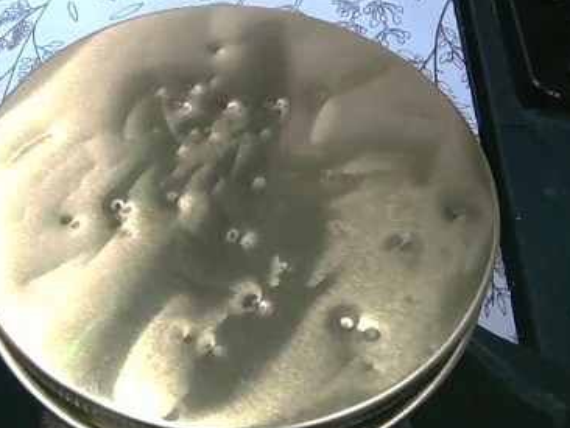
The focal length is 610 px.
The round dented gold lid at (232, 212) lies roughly 6.2 centimetres from the fingertips.
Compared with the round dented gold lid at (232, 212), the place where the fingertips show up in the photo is lower.
